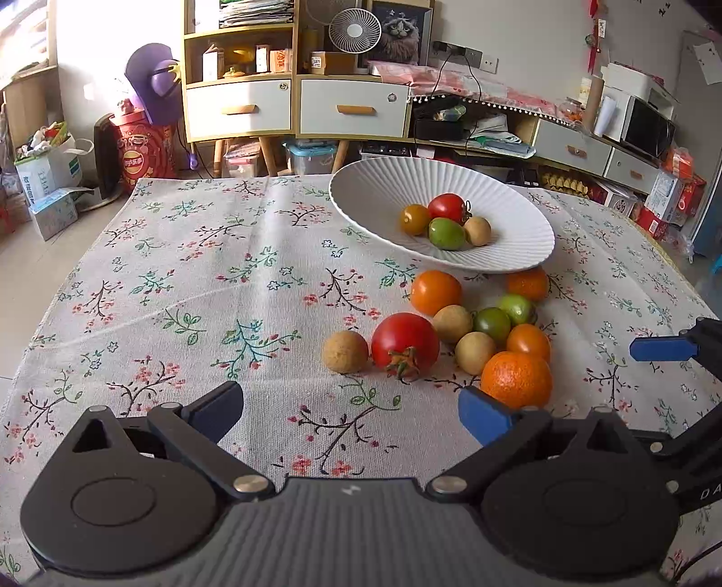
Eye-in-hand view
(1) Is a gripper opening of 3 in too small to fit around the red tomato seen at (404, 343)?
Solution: Nope.
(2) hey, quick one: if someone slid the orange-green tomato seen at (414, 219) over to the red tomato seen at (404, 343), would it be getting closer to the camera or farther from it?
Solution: closer
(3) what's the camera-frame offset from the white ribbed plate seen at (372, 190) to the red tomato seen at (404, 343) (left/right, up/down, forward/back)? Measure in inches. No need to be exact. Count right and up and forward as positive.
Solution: (+0, -5, -6)
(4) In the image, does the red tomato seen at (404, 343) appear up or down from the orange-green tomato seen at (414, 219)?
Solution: down
